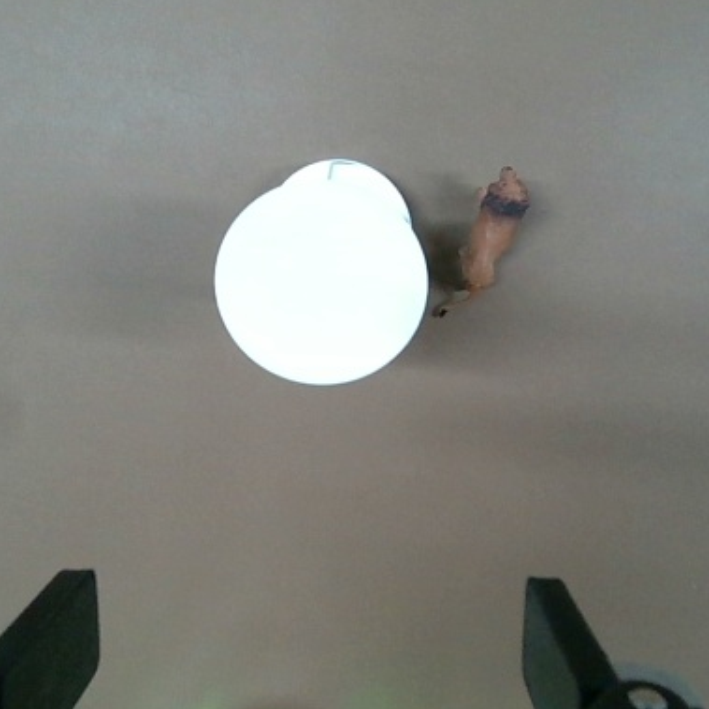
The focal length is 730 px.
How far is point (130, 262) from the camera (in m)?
0.619
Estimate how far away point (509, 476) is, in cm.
65.0
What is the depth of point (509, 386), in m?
0.633
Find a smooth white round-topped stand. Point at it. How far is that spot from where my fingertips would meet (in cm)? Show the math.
Where the fingertips would meet: pixel (312, 618), depth ≈ 16.4 cm
Smooth white round-topped stand: pixel (320, 266), depth ≈ 38.8 cm
Ahead = object depth − fingertip depth = 38.8 − 16.4 = 22.4 cm
Right of the fingertips ≈ -0.9 cm
Down from the fingertips ≈ -10.4 cm
Straight-line distance = √(ahead² + right² + down²) = √(22.4² + (-0.9)² + (-10.4)²) = 24.7 cm
